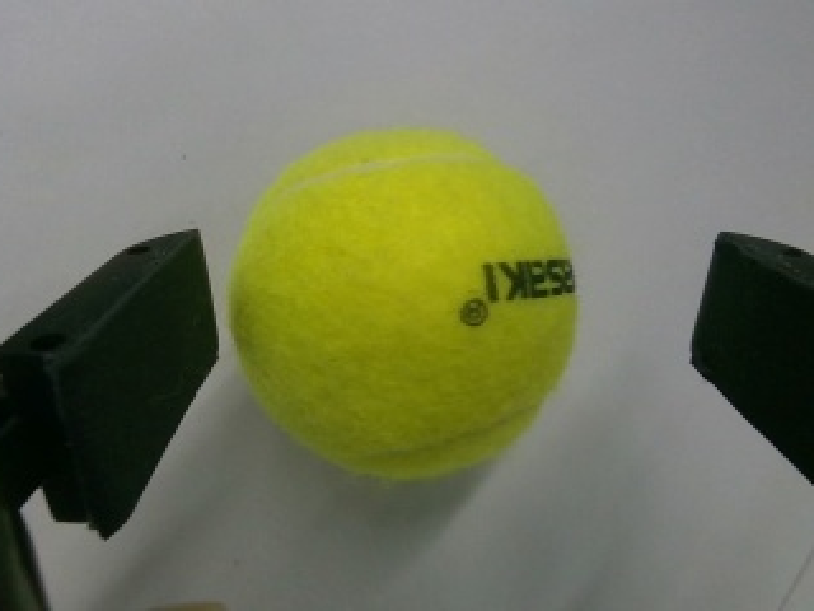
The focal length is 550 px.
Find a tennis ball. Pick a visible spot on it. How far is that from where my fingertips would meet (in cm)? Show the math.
Where the fingertips would meet: at (444, 281), depth ~ 10.8 cm
Tennis ball: at (405, 301), depth ~ 7.6 cm
Ahead = object depth - fingertip depth = 7.6 - 10.8 = -3.2 cm
Right of the fingertips ~ -0.7 cm
Down from the fingertips ~ 0.4 cm
Total distance = sqrt(ahead**2 + right**2 + down**2) = sqrt((-3.2)**2 + (-0.7)**2 + 0.4**2) = 3.3 cm
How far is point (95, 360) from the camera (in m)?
0.07
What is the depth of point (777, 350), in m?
0.08
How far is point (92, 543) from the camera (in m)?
0.11
